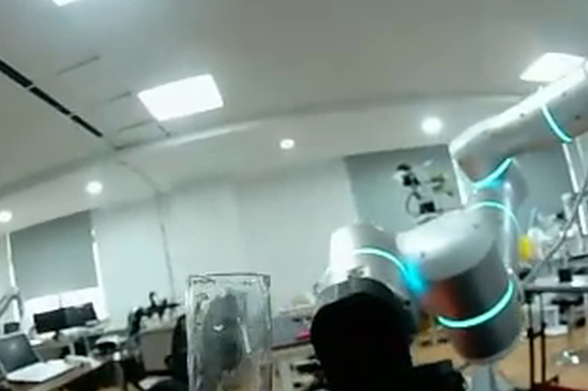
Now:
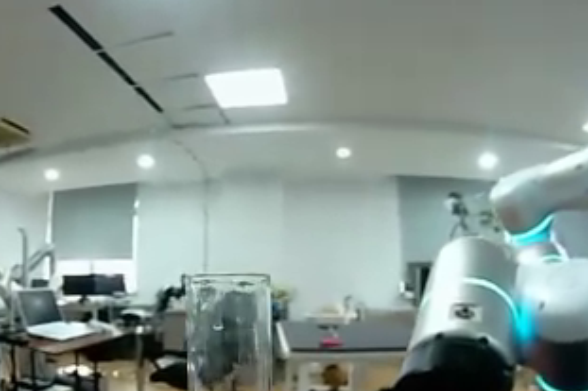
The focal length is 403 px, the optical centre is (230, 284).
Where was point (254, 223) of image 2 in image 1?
[211, 229]
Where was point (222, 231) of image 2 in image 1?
[180, 243]
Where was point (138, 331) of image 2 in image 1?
[116, 358]
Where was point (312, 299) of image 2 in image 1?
[282, 293]
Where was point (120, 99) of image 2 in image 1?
[58, 130]
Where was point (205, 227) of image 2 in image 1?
[163, 242]
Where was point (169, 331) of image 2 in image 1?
[147, 352]
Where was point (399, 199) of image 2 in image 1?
[350, 179]
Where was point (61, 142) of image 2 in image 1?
[9, 183]
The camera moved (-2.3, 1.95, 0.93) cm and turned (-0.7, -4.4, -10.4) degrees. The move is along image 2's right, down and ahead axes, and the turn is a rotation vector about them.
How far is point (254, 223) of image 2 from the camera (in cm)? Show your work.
Match in image 1: (211, 229)
Lens distortion: small
Without the rotation = (211, 229) rotated by (0.7, 4.4, 10.4) degrees = (253, 224)
Disparity in x = 253 - 254 = -1 px, too small to triangulate
Estimated depth ~ 527.1 cm
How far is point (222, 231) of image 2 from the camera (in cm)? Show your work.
Match in image 1: (180, 243)
Lens distortion: small
Without the rotation = (180, 243) rotated by (0.7, 4.4, 10.4) degrees = (220, 233)
Disparity in x = 220 - 222 = -2 px, too small to triangulate
Estimated depth ~ 535.2 cm
